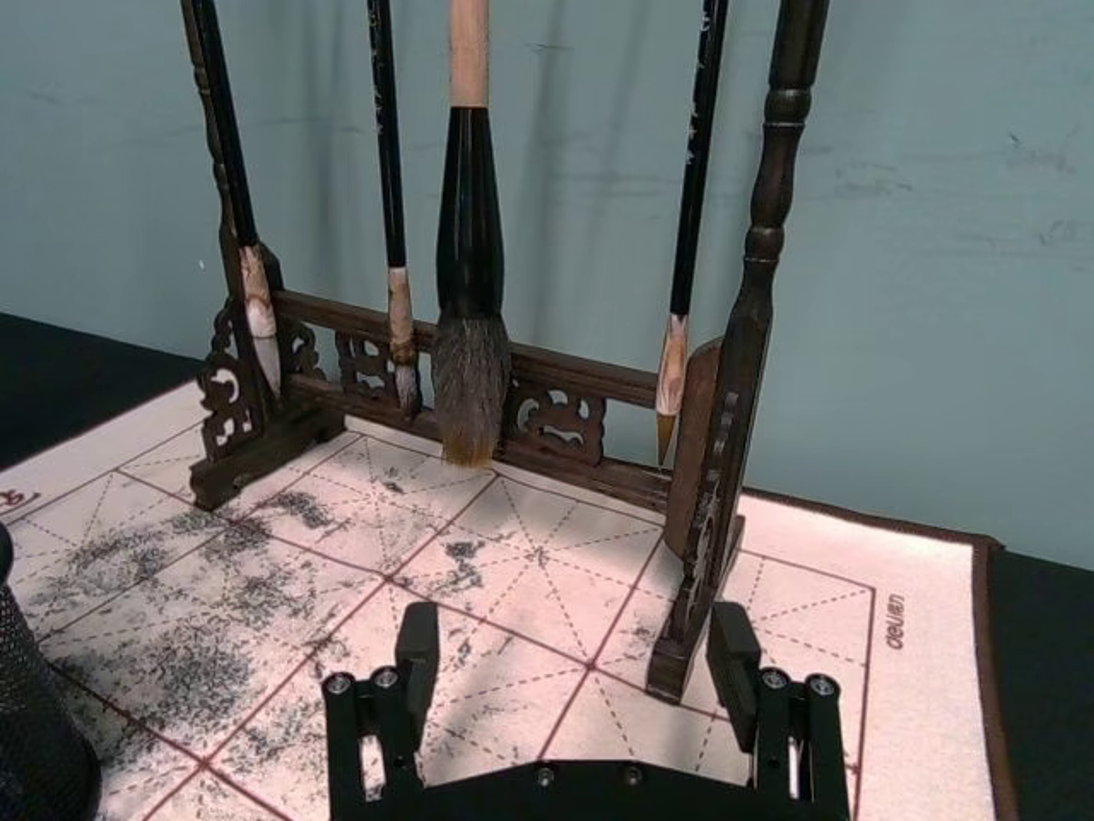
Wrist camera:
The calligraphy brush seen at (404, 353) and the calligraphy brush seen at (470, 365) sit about 1.9 in from each other.
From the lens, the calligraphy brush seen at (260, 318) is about 12.7 in away.
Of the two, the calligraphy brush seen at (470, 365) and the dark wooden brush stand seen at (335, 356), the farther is the dark wooden brush stand.
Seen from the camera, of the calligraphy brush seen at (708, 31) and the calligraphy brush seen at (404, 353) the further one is the calligraphy brush seen at (404, 353).
